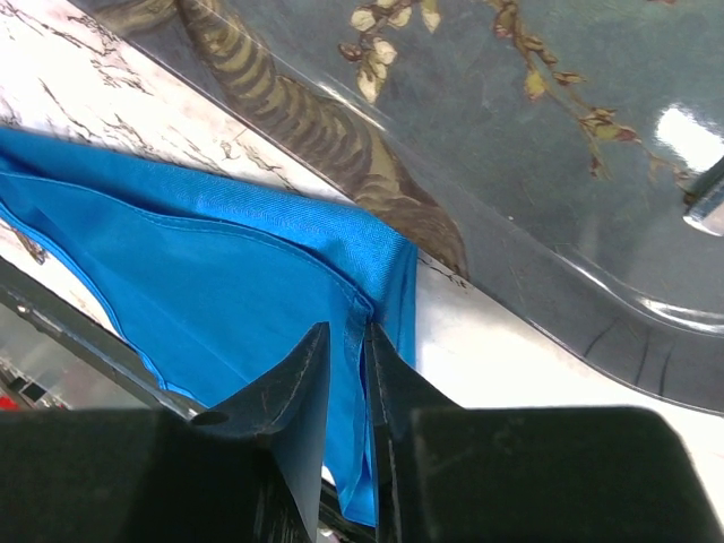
<question>Is point (567,381) located more distant from the camera compared to point (707,214)? Yes or no?</question>
<answer>Yes.</answer>
<question>Which one is deeper in the image, point (286,344) or point (653,78)?</question>
<answer>Point (286,344) sits farther back.</answer>
<question>Tell me whether point (560,311) is closer to the camera than point (688,158). Yes or no?</question>
<answer>No.</answer>
<question>In this picture, how far from the camera is point (361,92)?</question>
<answer>The depth is 112 mm.</answer>
